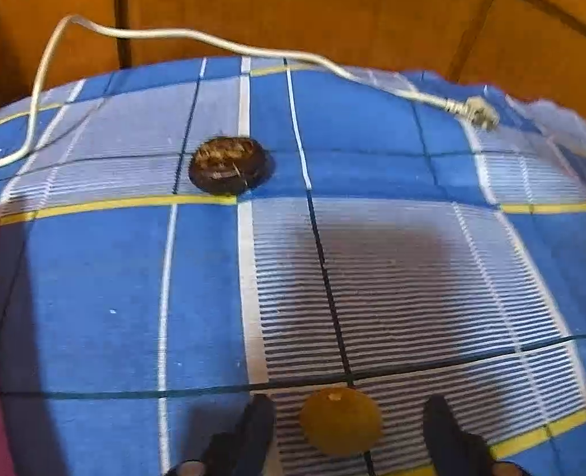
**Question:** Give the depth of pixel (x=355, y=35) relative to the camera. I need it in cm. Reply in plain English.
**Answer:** Pixel (x=355, y=35) is at a depth of 34.6 centimetres.

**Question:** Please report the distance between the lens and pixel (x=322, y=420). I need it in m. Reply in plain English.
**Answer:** Relative to the camera, pixel (x=322, y=420) sits at a depth of 0.107 metres.

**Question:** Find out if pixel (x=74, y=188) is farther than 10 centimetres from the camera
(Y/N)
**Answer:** Y

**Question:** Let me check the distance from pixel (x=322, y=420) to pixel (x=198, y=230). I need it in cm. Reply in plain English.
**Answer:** Measured point to point, pixel (x=322, y=420) and pixel (x=198, y=230) are 11.7 centimetres apart.

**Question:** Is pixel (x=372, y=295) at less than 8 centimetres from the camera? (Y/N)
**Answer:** N

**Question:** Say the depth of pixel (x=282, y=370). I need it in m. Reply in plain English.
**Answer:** The depth of pixel (x=282, y=370) is 0.136 metres.

